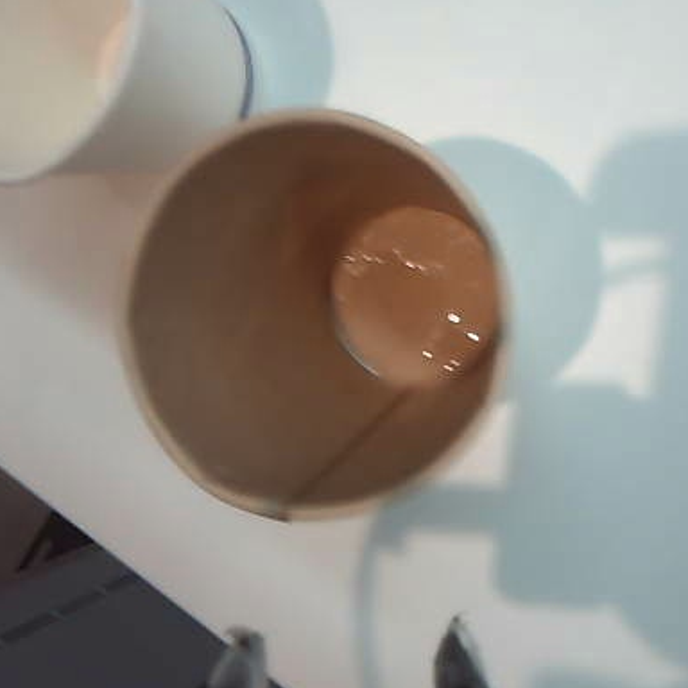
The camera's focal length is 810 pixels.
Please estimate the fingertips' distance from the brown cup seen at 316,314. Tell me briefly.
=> 5.6 inches.
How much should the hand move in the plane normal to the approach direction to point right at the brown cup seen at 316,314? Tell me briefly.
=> Move 1.0 inches to the left and 1.5 inches down.
